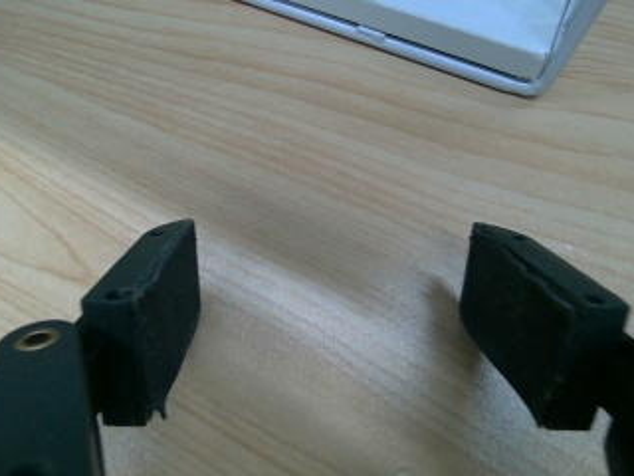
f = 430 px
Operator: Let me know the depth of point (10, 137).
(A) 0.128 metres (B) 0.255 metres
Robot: (A) 0.128 metres
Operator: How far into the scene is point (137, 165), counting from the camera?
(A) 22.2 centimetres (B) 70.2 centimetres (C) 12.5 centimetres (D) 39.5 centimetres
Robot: (C) 12.5 centimetres
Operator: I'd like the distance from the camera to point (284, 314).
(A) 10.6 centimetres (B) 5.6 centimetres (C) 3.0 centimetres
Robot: (A) 10.6 centimetres
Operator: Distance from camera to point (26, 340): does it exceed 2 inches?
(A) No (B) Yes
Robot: (B) Yes
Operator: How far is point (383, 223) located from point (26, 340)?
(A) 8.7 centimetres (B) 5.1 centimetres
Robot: (A) 8.7 centimetres
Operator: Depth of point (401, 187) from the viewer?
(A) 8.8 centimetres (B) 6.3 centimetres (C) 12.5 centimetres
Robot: (C) 12.5 centimetres
